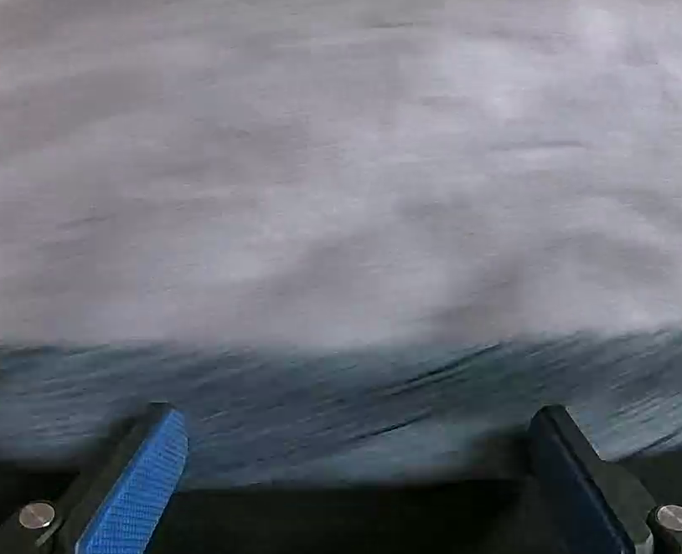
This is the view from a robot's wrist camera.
Q1. Give the depth of the surface at x=332, y=129 relative to the camera. Measure in cm.
A1. 14.9 centimetres.

Q2. Work out how far the surface at x=664, y=289 is from the camera's viewpoint. Measure in cm.
A2. 12.2 centimetres.

Q3. The surface at x=428, y=131: less than 22 centimetres from camera? Answer yes or no.
A3. Yes.

Q4. Depth to the surface at x=322, y=451, please. Measure in cm.
A4. 11.4 centimetres.

Q5. Estimate how far from the lens the surface at x=555, y=78 is. Measure in cm.
A5. 15.3 centimetres.

Q6. Please give distance of the surface at x=322, y=451 from the surface at x=555, y=78. Measure in cm.
A6. 13.7 centimetres.

Q7. Estimate how far from the lens the surface at x=539, y=514 is. Measure in cm.
A7. 10.9 centimetres.

Q8. So how far away from us is the surface at x=477, y=274 in this picture? Measure in cm.
A8. 12.7 centimetres.

